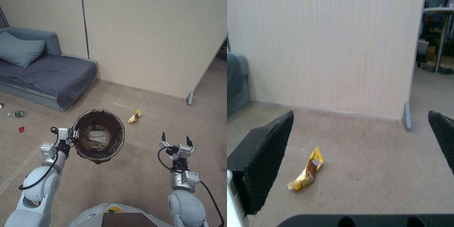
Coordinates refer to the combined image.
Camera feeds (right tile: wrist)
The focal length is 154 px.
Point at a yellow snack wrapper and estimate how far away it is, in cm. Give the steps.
Location: (307, 174)
Edge pixels: (294, 189), (321, 154)
Size in pixels = √((321 - 294)² + (189 - 154)²) = 44 px
Real size ≈ 18.6 cm
Distance = focal length × real size / size in pixels = 154 × 18.6 / 44 = 65.1 cm
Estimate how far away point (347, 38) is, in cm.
100.3
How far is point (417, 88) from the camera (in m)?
1.788
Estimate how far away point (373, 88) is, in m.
1.095
